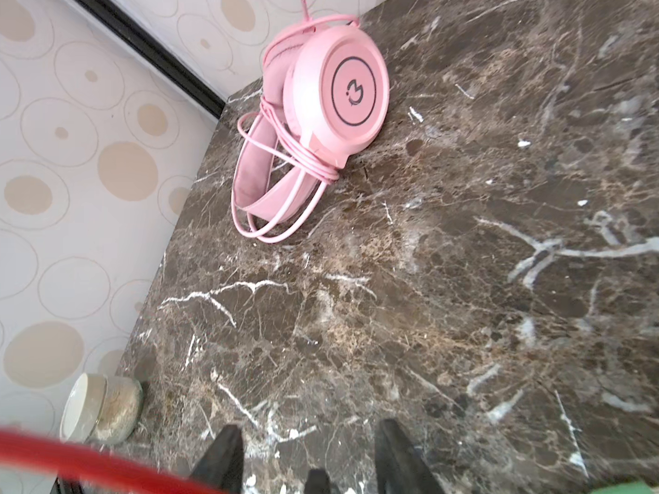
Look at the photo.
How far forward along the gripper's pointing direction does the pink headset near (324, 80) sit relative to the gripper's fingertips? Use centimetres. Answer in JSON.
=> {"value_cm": 23.1}
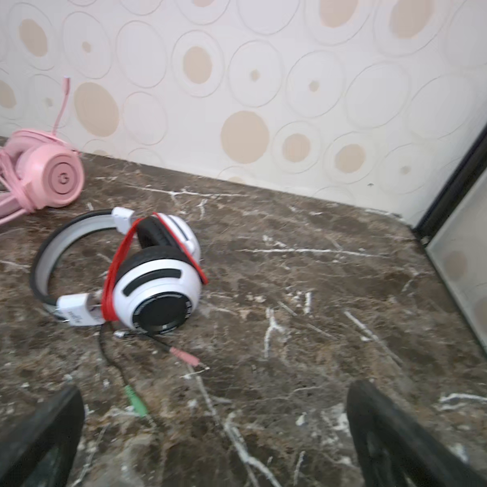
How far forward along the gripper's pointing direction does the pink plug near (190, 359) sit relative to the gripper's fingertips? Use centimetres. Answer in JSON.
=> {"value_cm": 16.2}
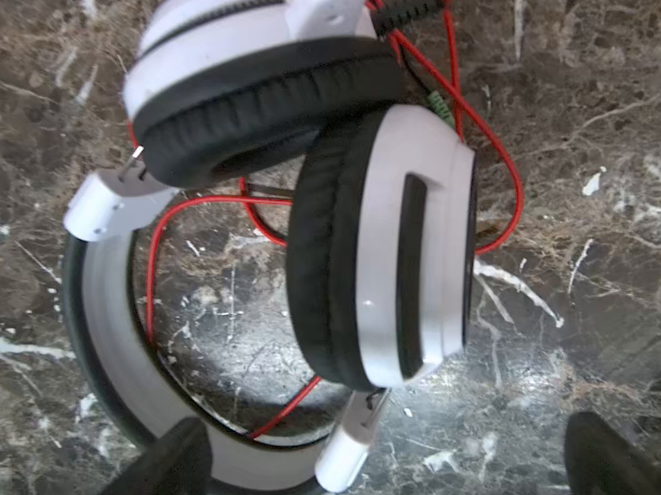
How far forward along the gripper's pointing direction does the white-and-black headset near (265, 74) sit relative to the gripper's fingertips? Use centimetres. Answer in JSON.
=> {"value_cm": 5.7}
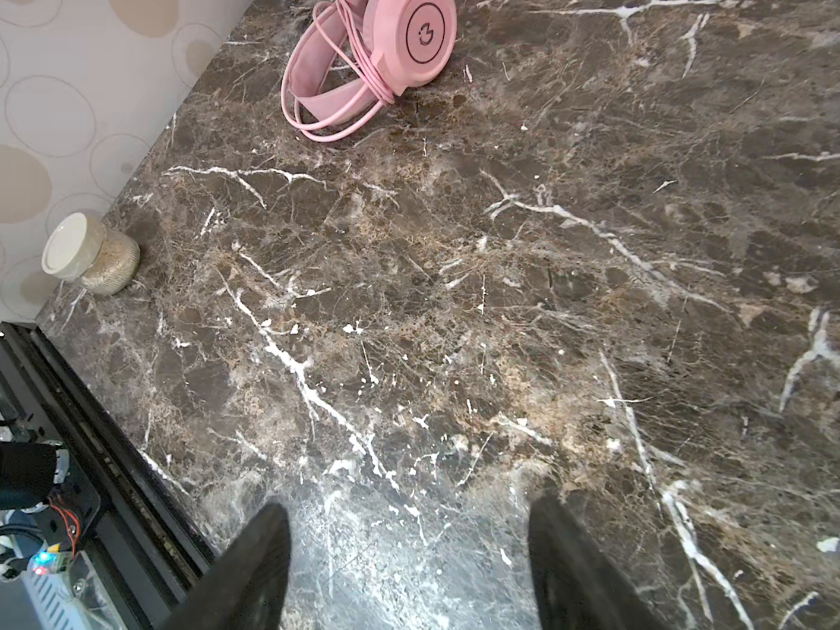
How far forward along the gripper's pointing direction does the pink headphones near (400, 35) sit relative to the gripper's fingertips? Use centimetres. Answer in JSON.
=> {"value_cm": 40.1}
